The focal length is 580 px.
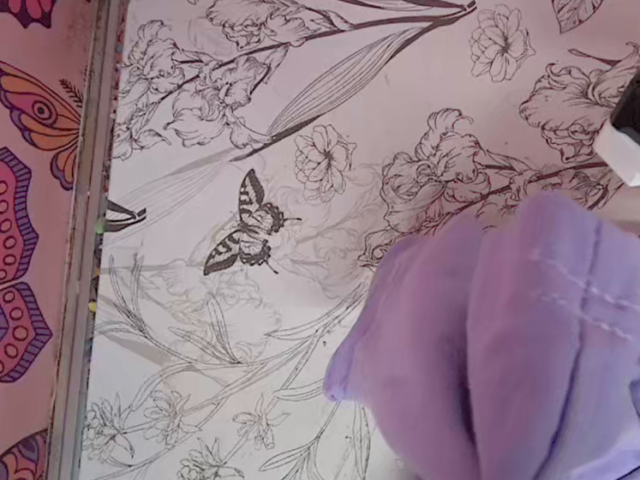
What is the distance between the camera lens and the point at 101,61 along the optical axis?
2.087 feet

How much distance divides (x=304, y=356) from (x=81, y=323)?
0.220 meters

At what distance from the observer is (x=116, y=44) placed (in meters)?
0.631

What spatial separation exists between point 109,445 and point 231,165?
0.235m

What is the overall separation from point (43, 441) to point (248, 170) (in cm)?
29.7

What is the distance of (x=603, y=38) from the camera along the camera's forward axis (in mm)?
428

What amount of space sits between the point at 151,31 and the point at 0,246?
0.717 ft

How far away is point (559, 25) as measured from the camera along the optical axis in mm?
444

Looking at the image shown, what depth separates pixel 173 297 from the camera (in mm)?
539

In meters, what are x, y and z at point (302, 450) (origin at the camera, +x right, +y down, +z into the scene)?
(-0.009, 0.152, 0.470)

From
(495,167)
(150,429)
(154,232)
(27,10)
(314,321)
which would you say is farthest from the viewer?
(27,10)

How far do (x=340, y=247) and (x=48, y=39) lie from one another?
1.158ft

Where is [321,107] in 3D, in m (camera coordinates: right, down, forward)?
(0.005, -0.108, 0.518)

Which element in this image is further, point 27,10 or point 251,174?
point 27,10

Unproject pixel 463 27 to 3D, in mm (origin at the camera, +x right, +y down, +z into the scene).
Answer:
(123, -171, 478)

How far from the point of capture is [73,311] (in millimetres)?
603

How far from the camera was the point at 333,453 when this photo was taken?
1.508 feet

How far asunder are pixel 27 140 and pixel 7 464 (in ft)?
0.862

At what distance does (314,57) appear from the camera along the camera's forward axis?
52.9cm

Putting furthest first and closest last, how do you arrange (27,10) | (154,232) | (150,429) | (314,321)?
(27,10), (154,232), (150,429), (314,321)

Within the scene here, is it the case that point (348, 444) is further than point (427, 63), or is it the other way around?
point (427, 63)

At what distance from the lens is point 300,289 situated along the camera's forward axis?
0.495 metres
